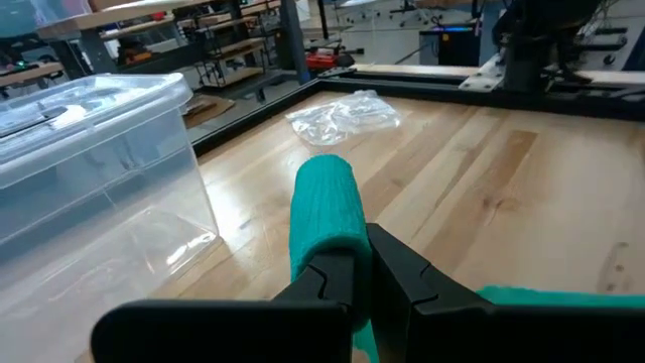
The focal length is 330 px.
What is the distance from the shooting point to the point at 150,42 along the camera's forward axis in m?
2.158

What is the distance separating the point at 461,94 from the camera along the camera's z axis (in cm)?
49.9

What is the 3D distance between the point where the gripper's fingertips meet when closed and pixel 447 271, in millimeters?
173

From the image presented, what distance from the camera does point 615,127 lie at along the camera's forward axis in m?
0.379

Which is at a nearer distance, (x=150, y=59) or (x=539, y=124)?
(x=539, y=124)

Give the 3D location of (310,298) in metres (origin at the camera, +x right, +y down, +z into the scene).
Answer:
(-0.003, 0.021, 0.060)

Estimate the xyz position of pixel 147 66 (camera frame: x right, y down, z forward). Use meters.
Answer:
(-1.105, -0.737, 2.023)

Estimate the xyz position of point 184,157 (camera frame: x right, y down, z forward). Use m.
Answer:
(-0.122, -0.023, 0.285)

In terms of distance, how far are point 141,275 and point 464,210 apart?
29.5 cm

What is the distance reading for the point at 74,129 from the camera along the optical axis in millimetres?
204

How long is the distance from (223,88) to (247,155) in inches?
78.10

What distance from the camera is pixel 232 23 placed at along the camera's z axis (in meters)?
2.311

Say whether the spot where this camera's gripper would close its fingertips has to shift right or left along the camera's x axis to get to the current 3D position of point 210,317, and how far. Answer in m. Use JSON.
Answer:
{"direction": "left", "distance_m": 0.022}

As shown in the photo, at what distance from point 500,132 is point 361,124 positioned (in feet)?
0.611

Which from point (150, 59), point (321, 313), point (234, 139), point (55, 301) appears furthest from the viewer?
point (150, 59)

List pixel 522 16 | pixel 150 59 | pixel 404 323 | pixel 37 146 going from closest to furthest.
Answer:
pixel 404 323
pixel 37 146
pixel 522 16
pixel 150 59

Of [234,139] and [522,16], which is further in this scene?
[234,139]

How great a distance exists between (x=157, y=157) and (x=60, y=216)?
0.247ft

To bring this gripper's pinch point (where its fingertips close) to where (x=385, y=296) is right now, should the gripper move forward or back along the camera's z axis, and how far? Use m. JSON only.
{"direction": "back", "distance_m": 0.035}

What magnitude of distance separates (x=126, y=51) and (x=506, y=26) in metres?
2.216

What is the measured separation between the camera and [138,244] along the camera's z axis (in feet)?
0.886

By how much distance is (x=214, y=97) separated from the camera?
2091mm

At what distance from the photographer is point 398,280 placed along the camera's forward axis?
67mm

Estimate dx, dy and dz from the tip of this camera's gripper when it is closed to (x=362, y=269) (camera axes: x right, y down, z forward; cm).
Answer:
(0.0, 0.4, -2.2)

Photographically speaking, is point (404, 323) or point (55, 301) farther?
point (55, 301)

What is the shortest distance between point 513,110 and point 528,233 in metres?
0.260

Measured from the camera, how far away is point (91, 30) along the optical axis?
132.9 centimetres
